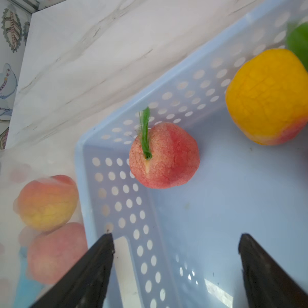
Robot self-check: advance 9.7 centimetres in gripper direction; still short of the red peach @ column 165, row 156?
No.
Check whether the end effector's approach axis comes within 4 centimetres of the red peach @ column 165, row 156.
Yes.
